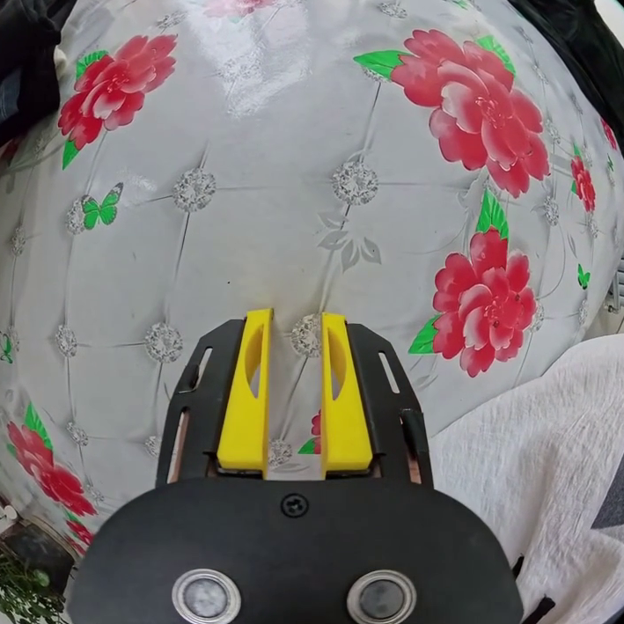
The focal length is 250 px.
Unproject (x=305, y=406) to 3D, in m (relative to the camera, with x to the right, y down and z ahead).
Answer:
(-0.004, 0.066, 0.166)

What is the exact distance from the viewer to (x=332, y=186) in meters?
0.146

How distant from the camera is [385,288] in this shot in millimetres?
159

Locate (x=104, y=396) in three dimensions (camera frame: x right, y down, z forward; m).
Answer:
(-0.170, 0.070, 0.152)

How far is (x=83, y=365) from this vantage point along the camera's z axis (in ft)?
0.481

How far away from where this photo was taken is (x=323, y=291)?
6.12 inches

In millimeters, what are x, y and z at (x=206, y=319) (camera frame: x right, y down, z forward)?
(-69, 5, 152)

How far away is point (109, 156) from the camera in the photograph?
0.126m

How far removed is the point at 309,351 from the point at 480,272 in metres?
0.143

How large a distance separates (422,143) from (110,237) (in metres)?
0.234

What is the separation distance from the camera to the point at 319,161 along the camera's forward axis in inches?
5.63

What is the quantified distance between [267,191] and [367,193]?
0.064 meters

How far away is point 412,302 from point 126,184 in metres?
0.220

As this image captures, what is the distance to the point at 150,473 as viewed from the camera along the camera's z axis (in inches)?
6.51

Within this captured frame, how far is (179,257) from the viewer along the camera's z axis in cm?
14.4

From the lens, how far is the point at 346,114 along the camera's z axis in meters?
0.138

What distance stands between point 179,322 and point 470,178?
236mm

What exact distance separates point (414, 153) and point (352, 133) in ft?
0.150
